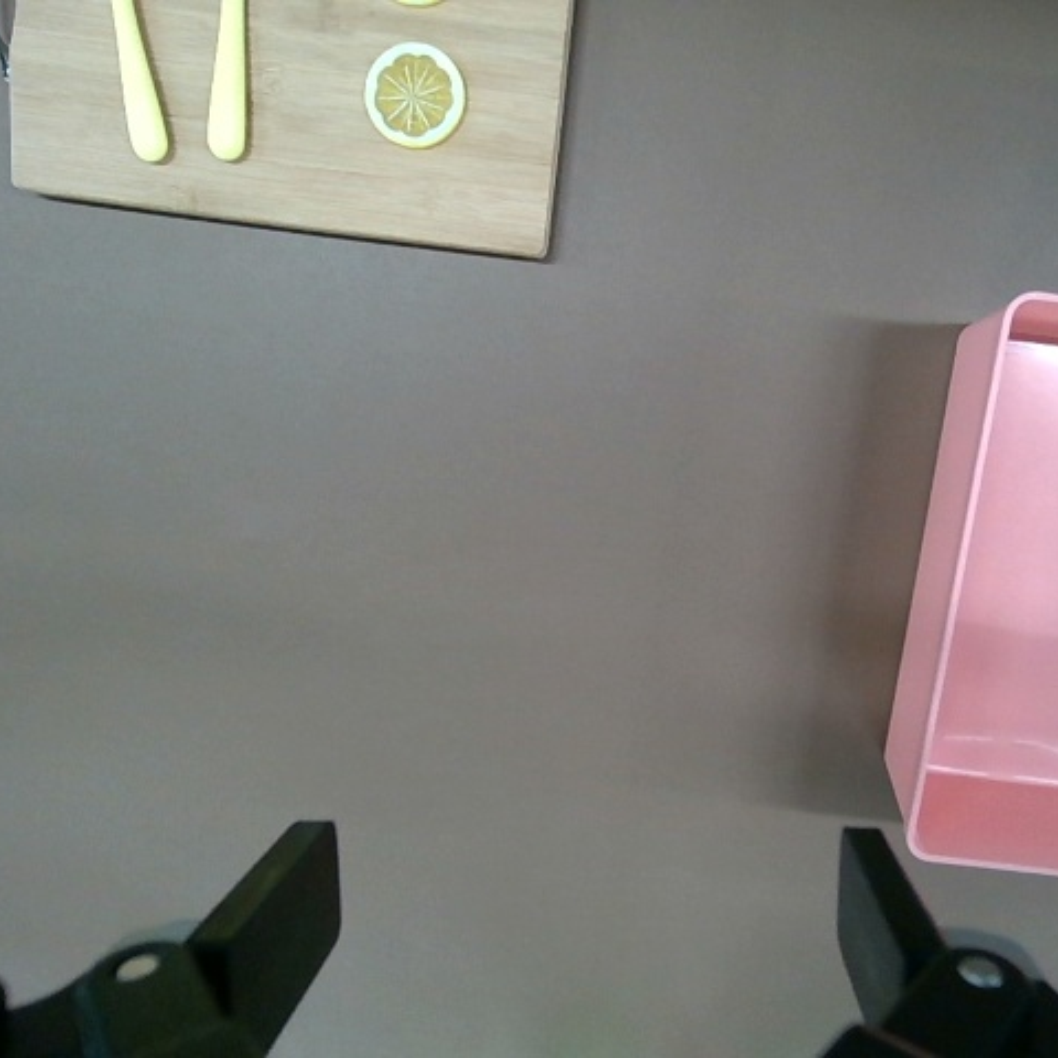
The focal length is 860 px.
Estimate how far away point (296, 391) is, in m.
0.55
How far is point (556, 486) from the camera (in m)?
0.56
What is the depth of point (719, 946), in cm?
61.3
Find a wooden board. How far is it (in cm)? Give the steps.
Position in the image: (318, 170)
Edges: (12, 73), (558, 129)
Apparent size = sqrt((558 - 12)^2 + (129 - 73)^2) = 549 px
Actual size ≈ 33.0 cm
Distance from the camera = focal length * actual size / apparent size = 860 * 33.0 / 549 = 51.7 cm
